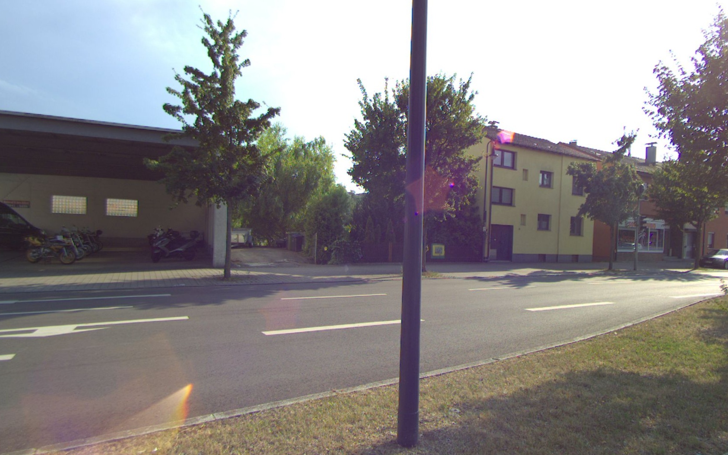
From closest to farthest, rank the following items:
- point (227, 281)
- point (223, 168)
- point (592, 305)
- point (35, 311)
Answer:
1. point (35, 311)
2. point (592, 305)
3. point (227, 281)
4. point (223, 168)

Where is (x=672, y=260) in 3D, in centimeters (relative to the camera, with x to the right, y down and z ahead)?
(2395, 243, 3222)

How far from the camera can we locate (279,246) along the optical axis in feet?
83.7

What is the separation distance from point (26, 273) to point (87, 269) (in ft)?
5.50

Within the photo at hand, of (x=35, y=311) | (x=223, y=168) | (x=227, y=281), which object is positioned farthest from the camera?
(x=223, y=168)

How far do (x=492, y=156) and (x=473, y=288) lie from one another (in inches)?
592

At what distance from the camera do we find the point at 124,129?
1606 centimetres

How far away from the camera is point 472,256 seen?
1008 inches

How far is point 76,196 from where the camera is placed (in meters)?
31.9

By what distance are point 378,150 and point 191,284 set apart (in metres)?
8.31

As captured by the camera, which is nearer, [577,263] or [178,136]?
[178,136]

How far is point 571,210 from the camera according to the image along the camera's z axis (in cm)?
2929

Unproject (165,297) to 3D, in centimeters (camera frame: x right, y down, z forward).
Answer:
(-448, 153, 972)

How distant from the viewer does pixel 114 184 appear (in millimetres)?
32651

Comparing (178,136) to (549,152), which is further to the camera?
(549,152)

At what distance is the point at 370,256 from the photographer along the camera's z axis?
72.7 feet

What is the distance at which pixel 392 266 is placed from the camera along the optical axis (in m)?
19.4

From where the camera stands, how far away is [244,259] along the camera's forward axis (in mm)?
18386

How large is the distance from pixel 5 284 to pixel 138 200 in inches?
932

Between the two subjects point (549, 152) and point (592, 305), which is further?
point (549, 152)

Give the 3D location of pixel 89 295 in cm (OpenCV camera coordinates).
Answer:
(-629, 150, 992)

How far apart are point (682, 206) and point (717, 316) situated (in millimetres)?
25690

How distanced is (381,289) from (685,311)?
22.9 ft
